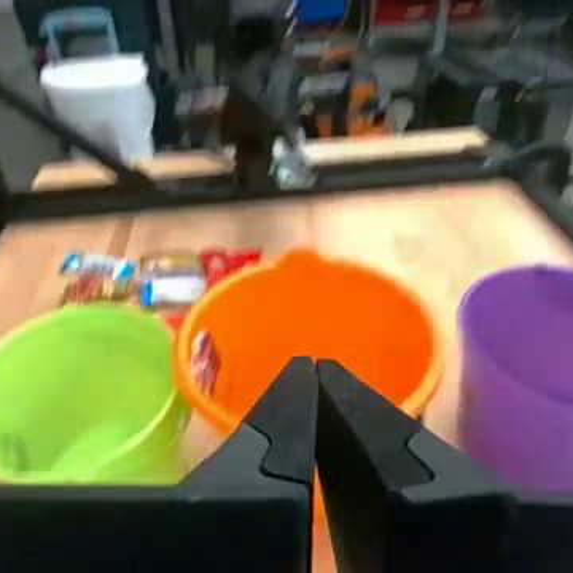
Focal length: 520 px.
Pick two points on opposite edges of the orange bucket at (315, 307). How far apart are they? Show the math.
Physical span ≈ 16.5 cm
Opposite edges: (174, 350), (434, 326)
Apparent span = sqrt((434 - 174)^2 + (350 - 326)^2) = 261 px
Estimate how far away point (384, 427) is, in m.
0.074
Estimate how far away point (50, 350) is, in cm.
38.8
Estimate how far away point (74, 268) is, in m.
0.620
